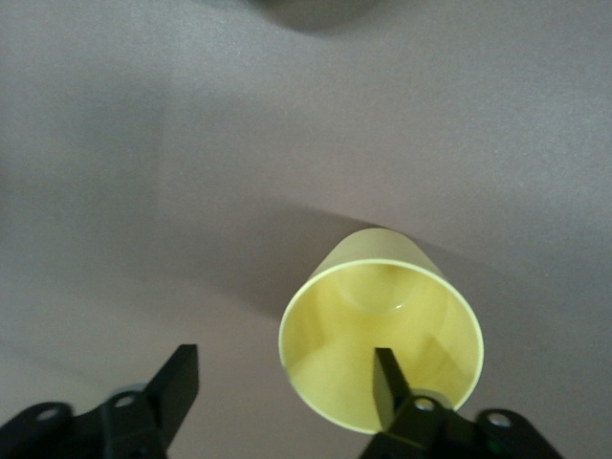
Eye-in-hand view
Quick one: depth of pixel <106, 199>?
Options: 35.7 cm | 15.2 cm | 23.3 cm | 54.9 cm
23.3 cm
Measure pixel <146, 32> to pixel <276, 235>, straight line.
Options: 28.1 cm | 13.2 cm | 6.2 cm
13.2 cm
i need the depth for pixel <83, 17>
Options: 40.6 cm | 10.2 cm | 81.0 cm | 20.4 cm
20.4 cm
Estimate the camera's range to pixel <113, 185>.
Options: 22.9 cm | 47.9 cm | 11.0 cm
22.9 cm
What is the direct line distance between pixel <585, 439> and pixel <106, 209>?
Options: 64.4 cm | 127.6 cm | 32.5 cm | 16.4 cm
32.5 cm
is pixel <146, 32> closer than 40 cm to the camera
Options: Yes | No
Yes
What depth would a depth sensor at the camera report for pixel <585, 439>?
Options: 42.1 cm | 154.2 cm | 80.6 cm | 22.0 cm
22.0 cm
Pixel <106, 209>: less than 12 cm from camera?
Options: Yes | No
No
